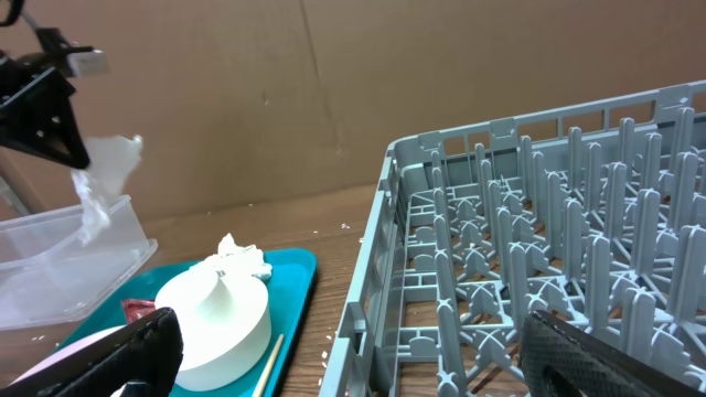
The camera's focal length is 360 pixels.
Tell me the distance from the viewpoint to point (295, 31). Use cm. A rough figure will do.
55
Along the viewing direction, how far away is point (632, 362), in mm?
65
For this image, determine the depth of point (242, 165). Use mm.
681
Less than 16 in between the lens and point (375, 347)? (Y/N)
Y
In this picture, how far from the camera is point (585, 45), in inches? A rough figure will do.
20
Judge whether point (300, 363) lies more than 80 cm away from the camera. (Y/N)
N
